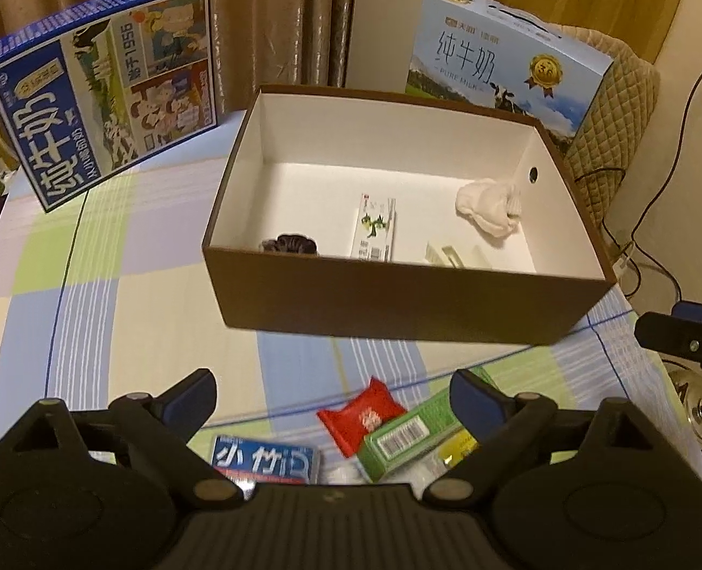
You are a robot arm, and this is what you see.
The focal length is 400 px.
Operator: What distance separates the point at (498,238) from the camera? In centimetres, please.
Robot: around 46.5 centimetres
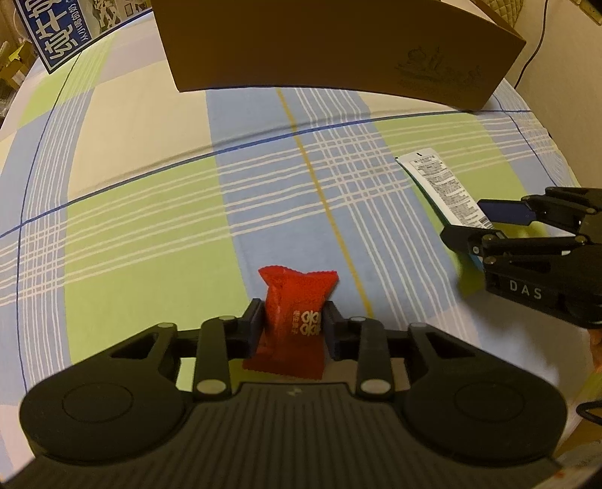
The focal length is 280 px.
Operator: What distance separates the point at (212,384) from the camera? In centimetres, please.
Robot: around 6.2 centimetres
